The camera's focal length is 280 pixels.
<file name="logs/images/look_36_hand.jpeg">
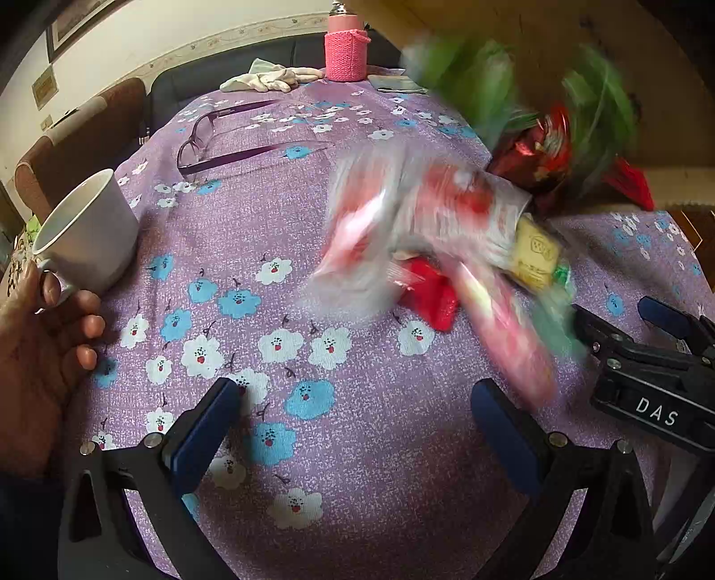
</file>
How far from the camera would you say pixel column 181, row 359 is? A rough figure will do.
118 mm
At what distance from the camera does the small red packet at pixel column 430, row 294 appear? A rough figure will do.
126 mm
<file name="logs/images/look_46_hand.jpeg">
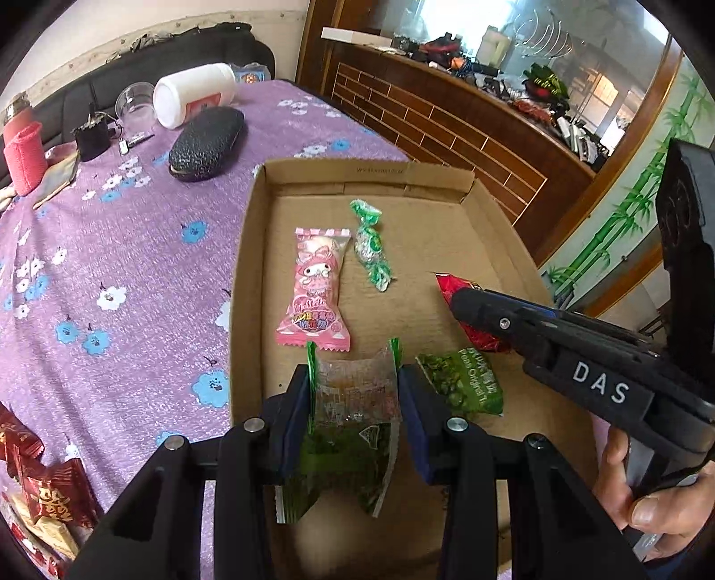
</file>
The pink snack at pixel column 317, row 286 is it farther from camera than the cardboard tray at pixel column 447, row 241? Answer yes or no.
no
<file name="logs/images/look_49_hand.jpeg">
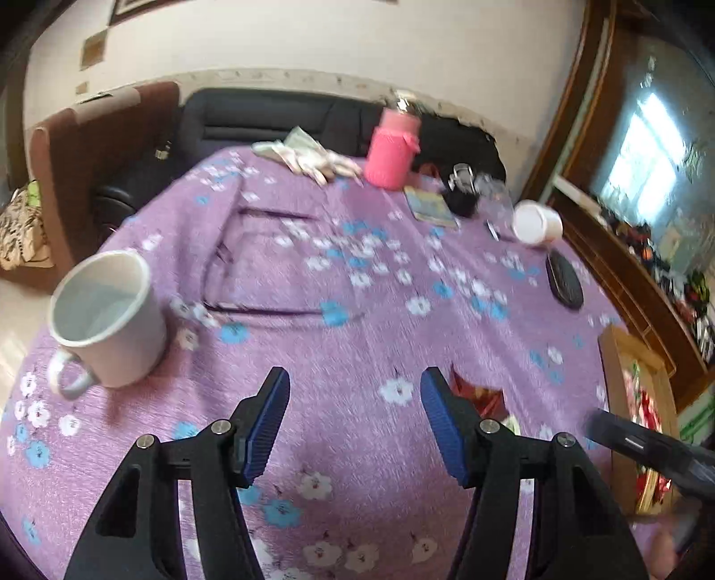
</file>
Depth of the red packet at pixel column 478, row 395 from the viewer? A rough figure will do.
180 mm
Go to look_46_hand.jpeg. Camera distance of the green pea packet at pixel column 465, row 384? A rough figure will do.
133 mm
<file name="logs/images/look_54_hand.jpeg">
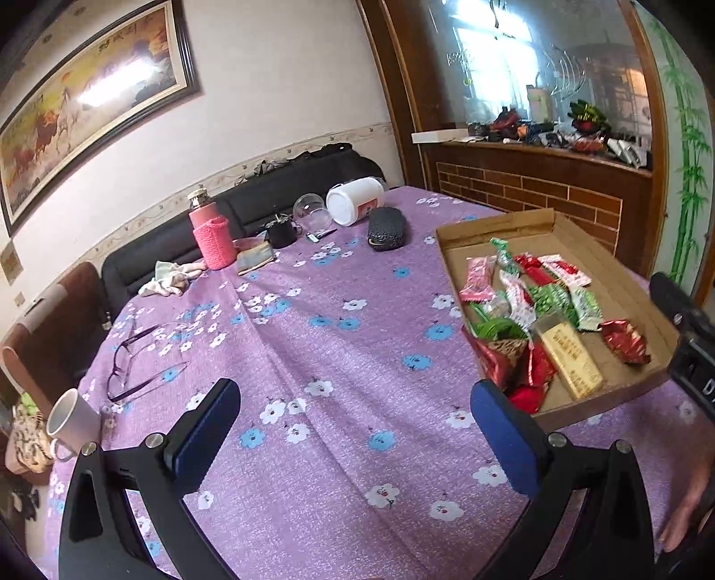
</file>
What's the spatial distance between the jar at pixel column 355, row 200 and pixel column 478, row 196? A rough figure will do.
829 mm
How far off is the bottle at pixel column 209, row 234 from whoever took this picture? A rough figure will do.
526 mm
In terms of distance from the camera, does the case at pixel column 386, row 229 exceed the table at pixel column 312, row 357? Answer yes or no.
yes
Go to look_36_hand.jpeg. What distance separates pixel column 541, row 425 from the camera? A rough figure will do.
98 mm
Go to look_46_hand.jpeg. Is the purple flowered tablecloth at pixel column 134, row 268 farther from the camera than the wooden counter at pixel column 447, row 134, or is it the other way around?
the wooden counter
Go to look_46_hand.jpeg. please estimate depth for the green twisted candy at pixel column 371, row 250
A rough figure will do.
186 mm
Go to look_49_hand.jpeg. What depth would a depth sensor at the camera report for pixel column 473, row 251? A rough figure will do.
386 mm
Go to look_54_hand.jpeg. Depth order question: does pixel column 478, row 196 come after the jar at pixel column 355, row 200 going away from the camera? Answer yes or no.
yes
